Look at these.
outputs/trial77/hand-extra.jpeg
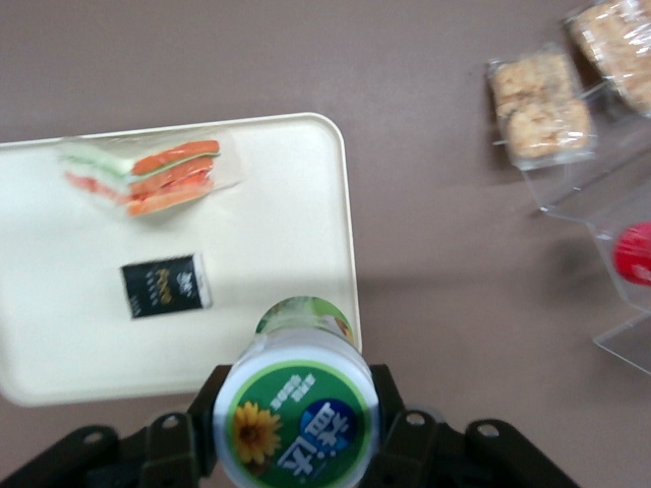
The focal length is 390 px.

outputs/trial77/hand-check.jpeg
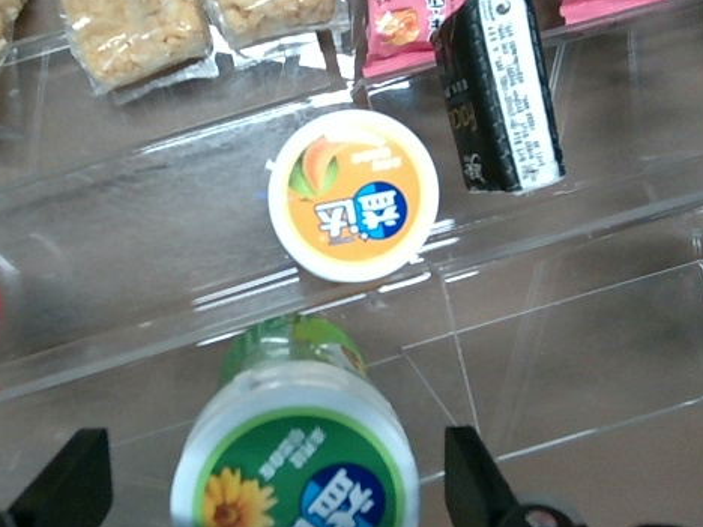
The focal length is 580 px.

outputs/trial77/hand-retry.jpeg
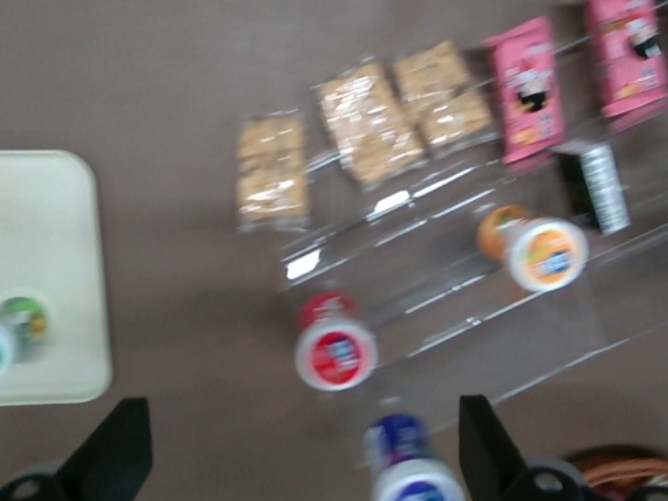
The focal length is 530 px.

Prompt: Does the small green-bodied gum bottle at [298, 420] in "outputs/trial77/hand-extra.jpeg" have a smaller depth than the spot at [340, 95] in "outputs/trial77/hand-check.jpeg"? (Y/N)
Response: Y.

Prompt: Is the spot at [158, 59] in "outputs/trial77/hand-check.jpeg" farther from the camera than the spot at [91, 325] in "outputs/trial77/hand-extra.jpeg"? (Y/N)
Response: N.

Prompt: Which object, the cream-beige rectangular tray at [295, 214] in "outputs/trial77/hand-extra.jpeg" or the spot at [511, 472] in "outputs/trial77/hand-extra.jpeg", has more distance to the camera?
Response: cream-beige rectangular tray at [295, 214] in "outputs/trial77/hand-extra.jpeg"

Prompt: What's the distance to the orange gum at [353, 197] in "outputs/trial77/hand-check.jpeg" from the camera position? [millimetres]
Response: 181

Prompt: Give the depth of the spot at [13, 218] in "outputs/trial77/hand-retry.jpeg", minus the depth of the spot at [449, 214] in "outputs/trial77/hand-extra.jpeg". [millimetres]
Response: 134

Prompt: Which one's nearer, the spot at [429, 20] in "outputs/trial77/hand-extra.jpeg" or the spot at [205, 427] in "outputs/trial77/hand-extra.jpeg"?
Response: spot at [205, 427] in "outputs/trial77/hand-extra.jpeg"

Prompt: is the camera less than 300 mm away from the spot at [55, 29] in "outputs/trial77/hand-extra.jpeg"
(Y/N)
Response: N.

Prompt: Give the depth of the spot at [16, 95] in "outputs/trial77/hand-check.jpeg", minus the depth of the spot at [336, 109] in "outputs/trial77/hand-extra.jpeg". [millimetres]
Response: -61

